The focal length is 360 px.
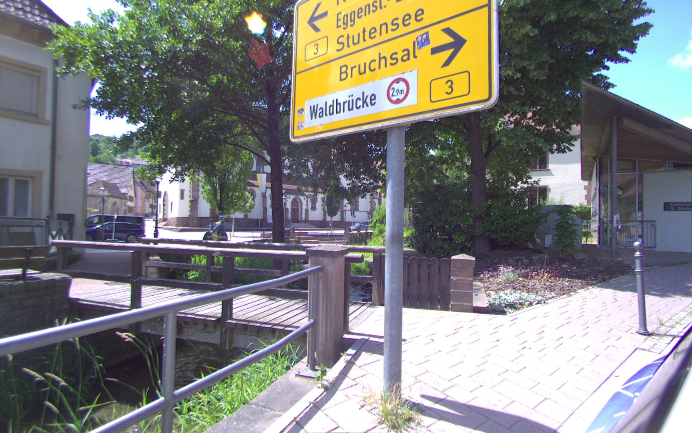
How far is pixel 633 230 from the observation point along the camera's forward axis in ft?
46.5

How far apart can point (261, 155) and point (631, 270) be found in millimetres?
11756

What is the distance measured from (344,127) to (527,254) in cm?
967

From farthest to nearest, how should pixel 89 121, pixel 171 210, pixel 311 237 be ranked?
pixel 171 210, pixel 311 237, pixel 89 121

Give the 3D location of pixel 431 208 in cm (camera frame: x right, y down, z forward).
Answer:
(346, -15, 1380)

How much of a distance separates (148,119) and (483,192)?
10.5m

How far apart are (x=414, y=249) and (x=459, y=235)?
275 centimetres

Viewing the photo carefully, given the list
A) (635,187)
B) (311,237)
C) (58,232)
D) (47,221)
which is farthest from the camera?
(311,237)

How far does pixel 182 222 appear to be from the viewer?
165 ft

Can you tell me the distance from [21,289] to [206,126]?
6.10 meters

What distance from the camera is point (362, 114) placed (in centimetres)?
273

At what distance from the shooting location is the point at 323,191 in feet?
52.4

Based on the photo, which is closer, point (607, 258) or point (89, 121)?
point (607, 258)

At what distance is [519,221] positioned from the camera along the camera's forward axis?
11.4 meters

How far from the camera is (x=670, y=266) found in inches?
358

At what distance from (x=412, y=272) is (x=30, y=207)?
12.0 meters

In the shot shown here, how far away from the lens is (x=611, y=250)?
40.6 feet

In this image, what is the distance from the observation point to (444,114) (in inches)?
95.1

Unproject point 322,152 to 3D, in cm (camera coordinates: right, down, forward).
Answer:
(-84, -252, 1557)

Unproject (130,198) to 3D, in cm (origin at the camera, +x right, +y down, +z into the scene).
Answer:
(-4632, -288, 7849)

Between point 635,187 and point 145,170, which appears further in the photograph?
point 635,187

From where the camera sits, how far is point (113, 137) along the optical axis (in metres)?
8.54

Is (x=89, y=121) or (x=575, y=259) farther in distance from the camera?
(x=89, y=121)
